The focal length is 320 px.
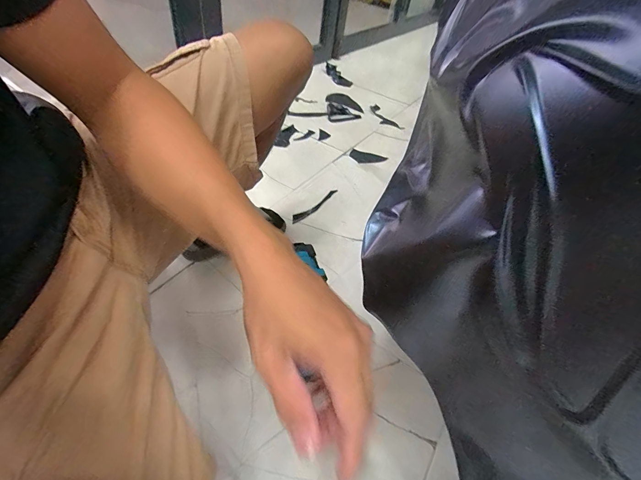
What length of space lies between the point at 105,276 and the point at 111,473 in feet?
0.601

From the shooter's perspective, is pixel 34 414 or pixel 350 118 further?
pixel 350 118

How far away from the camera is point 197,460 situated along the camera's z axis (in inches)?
13.66

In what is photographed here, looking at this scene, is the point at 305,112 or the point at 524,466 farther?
the point at 305,112

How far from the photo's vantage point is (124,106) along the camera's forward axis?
257 millimetres

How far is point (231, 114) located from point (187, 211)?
0.232 meters

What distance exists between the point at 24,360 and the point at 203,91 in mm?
339

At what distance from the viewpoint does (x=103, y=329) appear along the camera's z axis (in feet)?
1.085

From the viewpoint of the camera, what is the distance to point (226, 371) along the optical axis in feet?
1.877

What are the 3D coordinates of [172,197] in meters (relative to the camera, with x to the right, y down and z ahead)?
(-0.113, -0.032, 0.244)

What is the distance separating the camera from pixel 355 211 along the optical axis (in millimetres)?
932

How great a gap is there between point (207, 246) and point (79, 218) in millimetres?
434

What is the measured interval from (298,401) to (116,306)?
27.1 centimetres

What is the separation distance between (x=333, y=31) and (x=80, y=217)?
198.0 cm

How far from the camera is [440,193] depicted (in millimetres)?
210

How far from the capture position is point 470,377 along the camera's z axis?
19.8 cm

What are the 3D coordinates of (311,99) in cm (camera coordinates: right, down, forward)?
(-4.3, -64.4, 146.3)

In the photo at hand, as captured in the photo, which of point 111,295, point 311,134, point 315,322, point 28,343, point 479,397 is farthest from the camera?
point 311,134

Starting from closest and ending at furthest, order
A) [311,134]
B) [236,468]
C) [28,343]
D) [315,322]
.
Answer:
[315,322] → [28,343] → [236,468] → [311,134]

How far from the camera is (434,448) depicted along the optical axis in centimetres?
52.3

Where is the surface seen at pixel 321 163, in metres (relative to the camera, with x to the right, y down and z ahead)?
(0.002, -0.267, 1.117)

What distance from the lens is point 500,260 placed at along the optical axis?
5.72 inches

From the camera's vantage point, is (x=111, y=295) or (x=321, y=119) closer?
(x=111, y=295)
